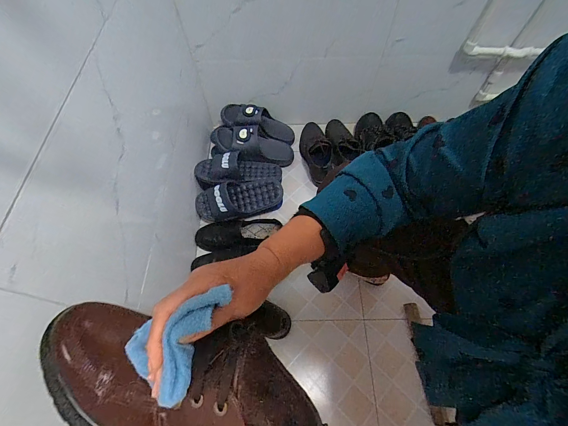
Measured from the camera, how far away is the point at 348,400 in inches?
27.93

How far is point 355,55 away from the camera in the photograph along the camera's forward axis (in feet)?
2.969

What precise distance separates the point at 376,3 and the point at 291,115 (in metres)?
0.570

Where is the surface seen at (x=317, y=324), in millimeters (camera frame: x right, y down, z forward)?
(92, 313, 786)

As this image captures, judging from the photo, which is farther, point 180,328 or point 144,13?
point 144,13

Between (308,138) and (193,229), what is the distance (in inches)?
19.57

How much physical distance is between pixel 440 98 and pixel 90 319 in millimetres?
1168

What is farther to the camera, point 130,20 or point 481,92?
point 481,92

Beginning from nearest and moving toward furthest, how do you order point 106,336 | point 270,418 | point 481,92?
point 270,418 < point 106,336 < point 481,92

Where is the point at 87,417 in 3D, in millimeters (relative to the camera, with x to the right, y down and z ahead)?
(-172, 180, 246)

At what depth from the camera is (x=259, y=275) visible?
28.0 centimetres

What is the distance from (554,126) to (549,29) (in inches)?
33.35

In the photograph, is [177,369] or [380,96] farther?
[380,96]

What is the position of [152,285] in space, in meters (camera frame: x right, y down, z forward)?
(-0.349, 0.191, 0.743)

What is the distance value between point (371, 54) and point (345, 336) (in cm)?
85.4

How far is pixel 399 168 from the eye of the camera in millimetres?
337

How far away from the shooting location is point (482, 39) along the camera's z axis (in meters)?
0.819

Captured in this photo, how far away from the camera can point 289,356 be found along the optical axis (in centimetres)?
75.0

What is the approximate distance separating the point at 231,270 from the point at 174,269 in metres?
0.599

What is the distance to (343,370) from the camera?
741 mm

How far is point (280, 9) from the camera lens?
82.9 centimetres

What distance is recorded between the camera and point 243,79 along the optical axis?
96.9 cm

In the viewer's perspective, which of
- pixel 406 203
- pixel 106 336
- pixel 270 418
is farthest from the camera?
pixel 406 203
